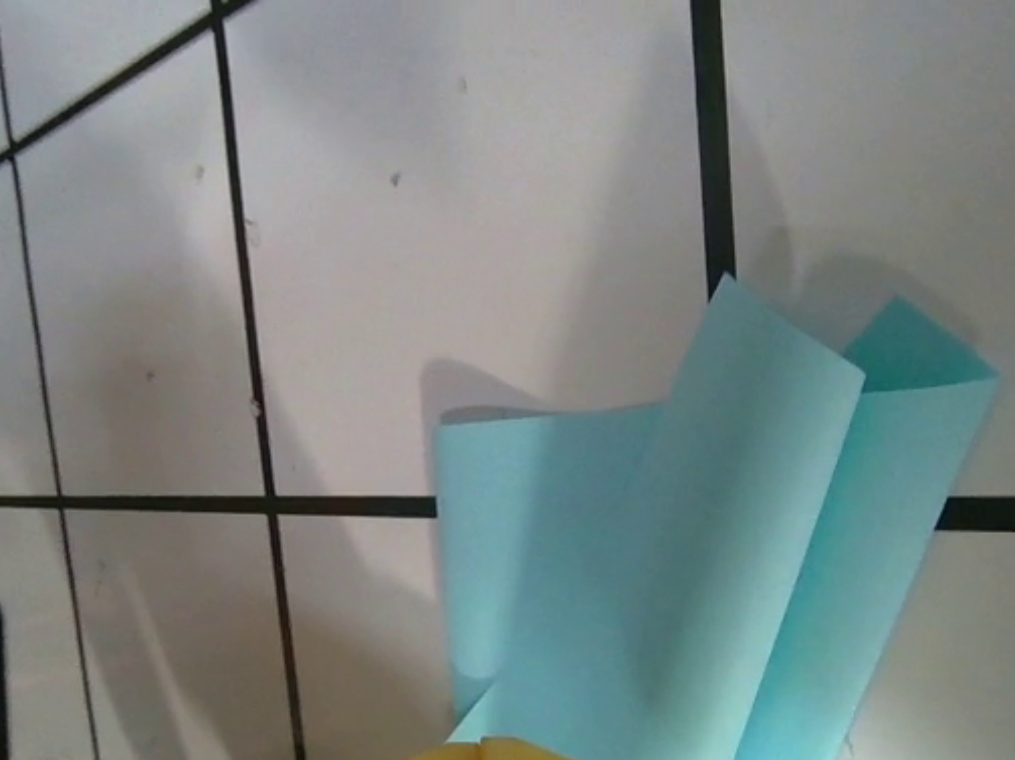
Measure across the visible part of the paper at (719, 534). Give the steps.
Actual size ~ 7.4 cm
Opposite edges: (436, 440), (903, 595)
Size in the image = sqrt((903 - 436)**2 + (595 - 440)**2) = 492 px
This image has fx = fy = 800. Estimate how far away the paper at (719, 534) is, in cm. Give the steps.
Depth = focal length * actual size / size in the image = 800 * 7.4 / 492 = 12.0 cm
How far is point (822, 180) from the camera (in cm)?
9.5
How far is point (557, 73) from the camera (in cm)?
11.4
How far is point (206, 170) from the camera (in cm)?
16.8
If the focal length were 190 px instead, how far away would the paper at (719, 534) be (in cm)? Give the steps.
Depth = focal length * actual size / size in the image = 190 * 7.4 / 492 = 2.9 cm
